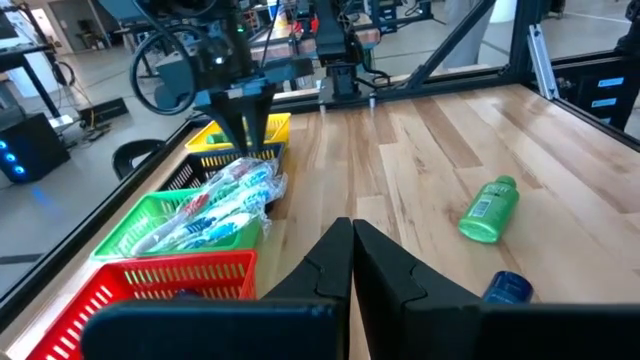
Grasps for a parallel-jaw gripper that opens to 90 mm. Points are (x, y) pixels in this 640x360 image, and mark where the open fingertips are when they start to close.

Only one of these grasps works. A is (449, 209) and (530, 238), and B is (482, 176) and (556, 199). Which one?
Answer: A

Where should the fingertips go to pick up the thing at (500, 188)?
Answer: [[465, 203], [523, 219]]

